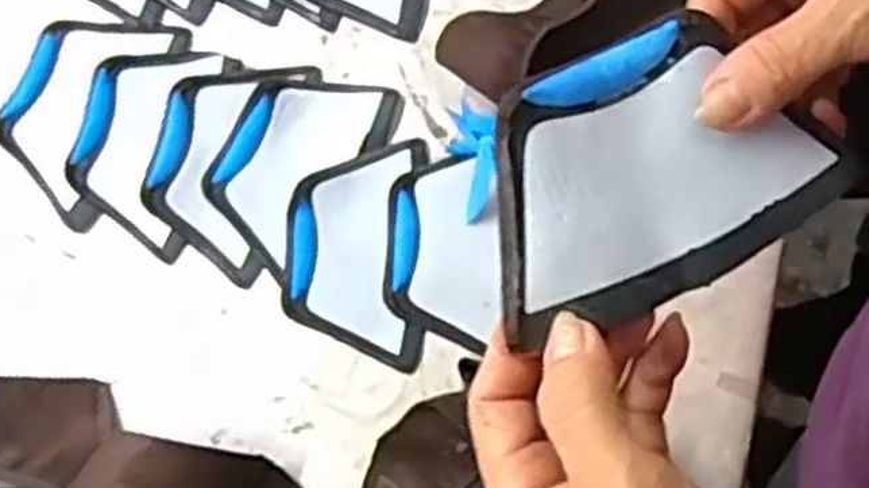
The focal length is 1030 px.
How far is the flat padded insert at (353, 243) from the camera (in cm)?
55.8
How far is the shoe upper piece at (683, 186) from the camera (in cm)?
32.0
